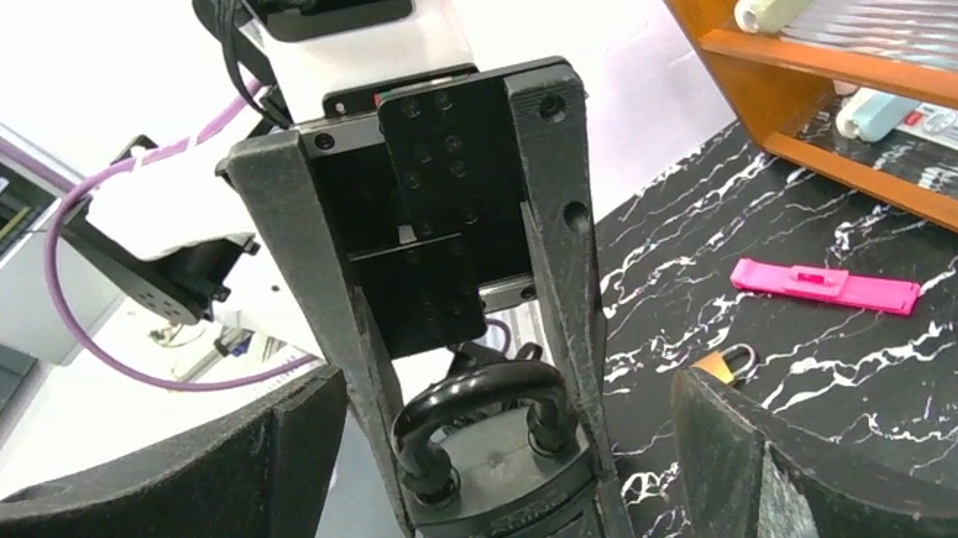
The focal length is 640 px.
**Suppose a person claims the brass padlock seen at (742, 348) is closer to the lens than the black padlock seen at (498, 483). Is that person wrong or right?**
wrong

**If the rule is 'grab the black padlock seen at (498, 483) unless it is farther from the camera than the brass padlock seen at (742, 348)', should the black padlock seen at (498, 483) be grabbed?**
yes

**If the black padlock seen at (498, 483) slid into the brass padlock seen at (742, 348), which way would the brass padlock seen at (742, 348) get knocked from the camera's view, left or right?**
right

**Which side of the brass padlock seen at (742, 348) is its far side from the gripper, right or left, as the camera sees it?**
right

